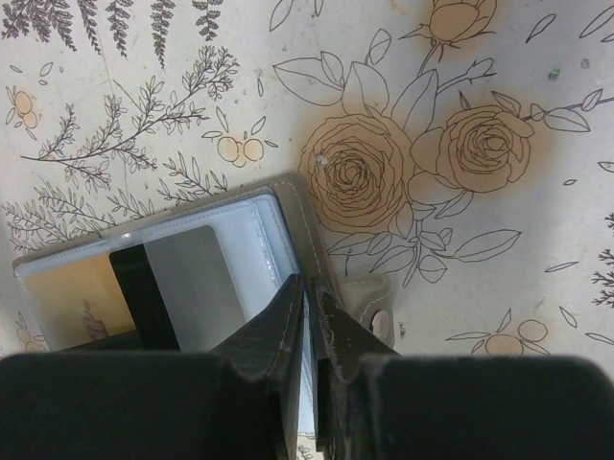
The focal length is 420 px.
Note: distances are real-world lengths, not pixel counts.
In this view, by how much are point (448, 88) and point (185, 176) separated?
0.332 feet

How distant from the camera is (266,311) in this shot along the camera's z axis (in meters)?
0.105

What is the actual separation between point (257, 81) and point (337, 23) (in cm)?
3.3

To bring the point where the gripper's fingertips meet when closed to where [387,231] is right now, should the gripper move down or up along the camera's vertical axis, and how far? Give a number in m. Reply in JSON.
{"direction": "up", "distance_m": 0.019}

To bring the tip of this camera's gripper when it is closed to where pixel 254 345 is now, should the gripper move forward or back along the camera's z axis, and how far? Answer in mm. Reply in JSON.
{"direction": "back", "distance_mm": 65}

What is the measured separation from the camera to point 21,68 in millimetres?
179

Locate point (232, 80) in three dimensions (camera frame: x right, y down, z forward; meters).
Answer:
(-0.026, -0.053, 0.147)

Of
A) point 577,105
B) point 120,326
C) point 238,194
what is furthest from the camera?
point 120,326

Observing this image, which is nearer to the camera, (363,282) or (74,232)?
(363,282)

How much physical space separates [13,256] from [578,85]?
25.4 cm

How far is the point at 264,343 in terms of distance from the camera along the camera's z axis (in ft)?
0.279

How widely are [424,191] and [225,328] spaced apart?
0.303ft

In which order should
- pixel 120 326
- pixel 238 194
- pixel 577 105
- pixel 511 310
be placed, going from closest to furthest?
pixel 577 105, pixel 511 310, pixel 238 194, pixel 120 326

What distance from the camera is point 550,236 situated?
12.4cm

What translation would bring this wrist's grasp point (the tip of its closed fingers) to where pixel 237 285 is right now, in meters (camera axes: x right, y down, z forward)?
(-0.026, 0.001, 0.009)

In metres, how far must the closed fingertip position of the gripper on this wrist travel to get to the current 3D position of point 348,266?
0.017

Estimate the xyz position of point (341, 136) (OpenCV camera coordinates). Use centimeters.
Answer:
(1.1, -3.1, 13.9)

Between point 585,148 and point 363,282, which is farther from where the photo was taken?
point 363,282

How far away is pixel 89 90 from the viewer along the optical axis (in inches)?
6.68

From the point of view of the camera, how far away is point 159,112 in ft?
0.528

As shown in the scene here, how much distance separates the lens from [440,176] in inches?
5.14

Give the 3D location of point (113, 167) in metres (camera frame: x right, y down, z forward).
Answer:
(-0.082, -0.027, 0.176)

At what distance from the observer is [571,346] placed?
130 mm

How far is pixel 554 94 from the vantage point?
0.376 ft

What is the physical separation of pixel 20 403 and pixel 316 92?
0.408ft

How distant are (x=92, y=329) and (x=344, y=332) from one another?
0.151 m

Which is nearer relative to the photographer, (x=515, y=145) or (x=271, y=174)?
(x=515, y=145)
